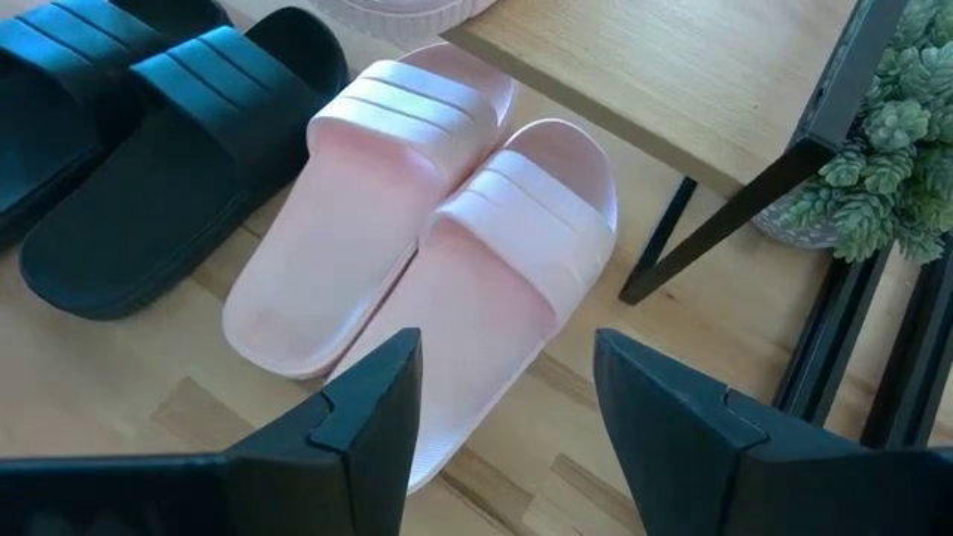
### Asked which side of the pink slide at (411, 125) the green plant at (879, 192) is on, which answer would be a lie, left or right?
left

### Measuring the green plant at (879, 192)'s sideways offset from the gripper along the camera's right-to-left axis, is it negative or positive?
negative

